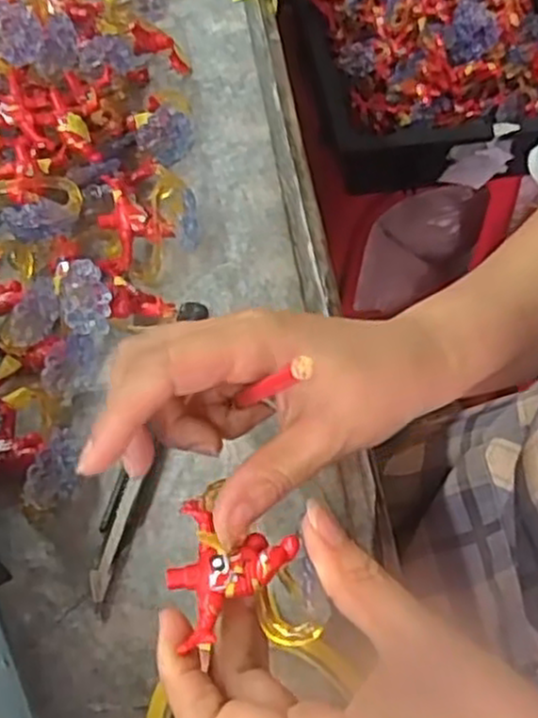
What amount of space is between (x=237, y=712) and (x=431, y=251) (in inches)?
37.60

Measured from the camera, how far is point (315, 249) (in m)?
0.44

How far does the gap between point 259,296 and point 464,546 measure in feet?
0.59

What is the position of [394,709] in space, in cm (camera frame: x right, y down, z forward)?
(3.4, 9.6, 21.3)

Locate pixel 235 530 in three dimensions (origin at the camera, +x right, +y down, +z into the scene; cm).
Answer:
(-1.2, 5.6, 25.0)

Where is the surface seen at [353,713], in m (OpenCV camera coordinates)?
(0.023, 0.098, 0.214)

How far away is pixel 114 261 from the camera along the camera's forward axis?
40.5 cm

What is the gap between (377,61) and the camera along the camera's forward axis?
0.77 m

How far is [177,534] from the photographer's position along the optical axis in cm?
34.2

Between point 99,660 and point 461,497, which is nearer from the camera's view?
point 99,660

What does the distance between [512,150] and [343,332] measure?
0.56m

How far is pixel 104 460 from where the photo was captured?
0.24 meters

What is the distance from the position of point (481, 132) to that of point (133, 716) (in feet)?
2.00

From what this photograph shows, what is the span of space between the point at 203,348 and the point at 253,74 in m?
0.30

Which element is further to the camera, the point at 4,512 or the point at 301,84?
the point at 301,84

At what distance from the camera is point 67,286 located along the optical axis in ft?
1.20

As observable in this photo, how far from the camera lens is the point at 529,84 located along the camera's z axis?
0.82 metres

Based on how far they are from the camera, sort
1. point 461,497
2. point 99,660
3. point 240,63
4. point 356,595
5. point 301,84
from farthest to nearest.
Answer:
1. point 301,84
2. point 240,63
3. point 461,497
4. point 99,660
5. point 356,595

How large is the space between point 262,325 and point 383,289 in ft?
2.76

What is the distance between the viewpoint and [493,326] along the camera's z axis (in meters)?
0.31

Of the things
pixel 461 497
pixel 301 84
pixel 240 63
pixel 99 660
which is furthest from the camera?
pixel 301 84

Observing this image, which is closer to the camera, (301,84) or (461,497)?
(461,497)

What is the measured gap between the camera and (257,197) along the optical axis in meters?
0.44
